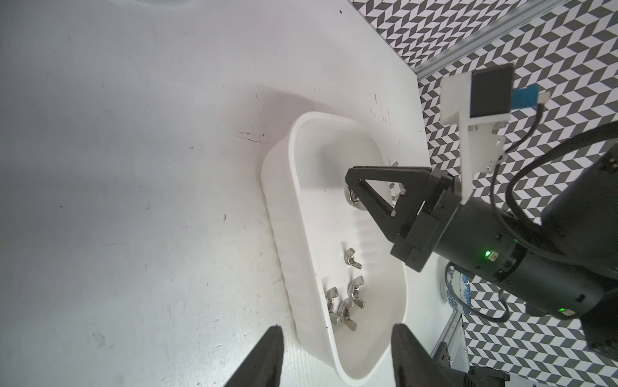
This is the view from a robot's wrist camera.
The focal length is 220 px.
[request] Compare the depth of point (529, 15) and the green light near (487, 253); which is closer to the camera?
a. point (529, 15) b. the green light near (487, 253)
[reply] b.
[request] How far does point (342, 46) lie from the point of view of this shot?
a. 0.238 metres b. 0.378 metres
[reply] b.
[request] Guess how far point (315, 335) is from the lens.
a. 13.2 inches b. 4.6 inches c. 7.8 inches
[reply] c.
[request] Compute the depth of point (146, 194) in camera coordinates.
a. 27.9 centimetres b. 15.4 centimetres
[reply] b.
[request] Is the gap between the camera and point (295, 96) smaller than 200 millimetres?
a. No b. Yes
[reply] a.
